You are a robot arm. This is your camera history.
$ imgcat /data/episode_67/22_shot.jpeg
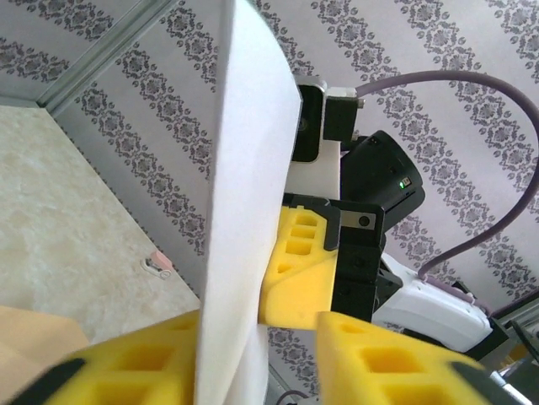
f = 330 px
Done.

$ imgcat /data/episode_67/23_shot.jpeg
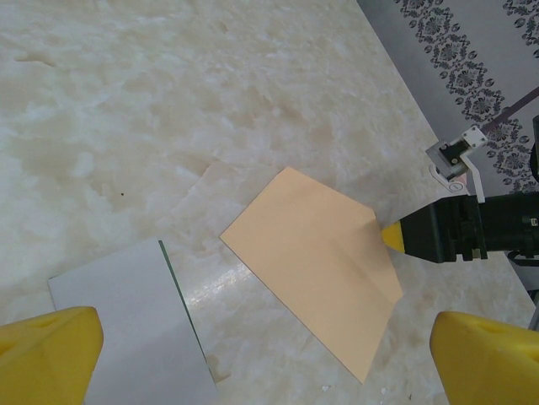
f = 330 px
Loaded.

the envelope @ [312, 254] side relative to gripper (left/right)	right
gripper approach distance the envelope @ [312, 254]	24 centimeters
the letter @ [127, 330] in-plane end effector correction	left by 11 centimeters, then down by 13 centimeters
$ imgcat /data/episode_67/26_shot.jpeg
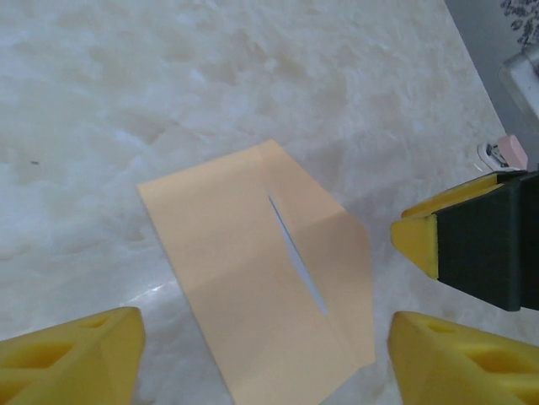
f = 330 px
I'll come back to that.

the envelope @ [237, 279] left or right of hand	left
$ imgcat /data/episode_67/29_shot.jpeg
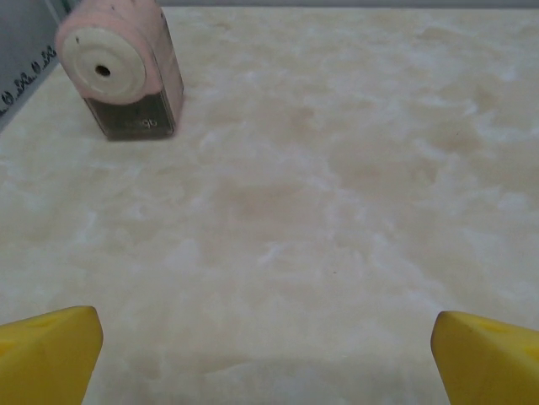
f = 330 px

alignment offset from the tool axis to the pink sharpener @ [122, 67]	left by 9 centimeters, then up by 6 centimeters
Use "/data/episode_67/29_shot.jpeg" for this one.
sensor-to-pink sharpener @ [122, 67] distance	20 centimeters
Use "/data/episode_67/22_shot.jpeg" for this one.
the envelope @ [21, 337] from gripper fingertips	42 centimeters
